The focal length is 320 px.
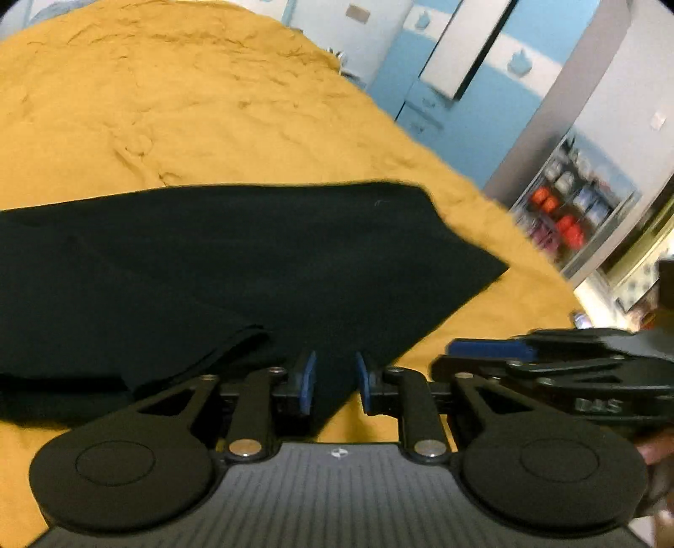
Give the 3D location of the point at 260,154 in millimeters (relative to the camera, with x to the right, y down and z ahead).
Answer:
(-103, -166, 390)

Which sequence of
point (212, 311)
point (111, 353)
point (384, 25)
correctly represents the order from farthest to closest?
point (384, 25) > point (212, 311) > point (111, 353)

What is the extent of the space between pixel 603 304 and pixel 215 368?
6.353 feet

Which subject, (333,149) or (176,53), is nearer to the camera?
(333,149)

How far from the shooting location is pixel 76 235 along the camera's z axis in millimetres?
182

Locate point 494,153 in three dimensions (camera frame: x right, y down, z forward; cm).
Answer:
(75.8, -59.8, 128.2)

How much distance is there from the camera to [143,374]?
0.135 m

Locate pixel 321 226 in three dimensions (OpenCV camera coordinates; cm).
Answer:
(-1.5, -4.8, 28.9)

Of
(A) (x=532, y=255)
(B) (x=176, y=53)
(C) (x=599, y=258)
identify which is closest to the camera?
(A) (x=532, y=255)

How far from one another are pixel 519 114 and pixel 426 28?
916 mm

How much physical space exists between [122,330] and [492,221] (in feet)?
1.810

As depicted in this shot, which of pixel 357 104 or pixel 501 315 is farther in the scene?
pixel 357 104

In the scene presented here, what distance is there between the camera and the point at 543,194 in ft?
4.361

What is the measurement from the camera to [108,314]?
15.2 centimetres

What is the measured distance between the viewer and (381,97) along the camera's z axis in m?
1.890

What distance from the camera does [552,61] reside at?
887mm

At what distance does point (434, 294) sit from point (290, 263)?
131mm

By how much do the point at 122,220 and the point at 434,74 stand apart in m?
1.855

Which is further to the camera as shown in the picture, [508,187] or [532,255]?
[508,187]

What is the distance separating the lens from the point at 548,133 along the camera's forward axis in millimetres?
1210

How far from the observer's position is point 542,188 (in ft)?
4.352

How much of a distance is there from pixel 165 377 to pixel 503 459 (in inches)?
6.02

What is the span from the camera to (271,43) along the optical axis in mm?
996
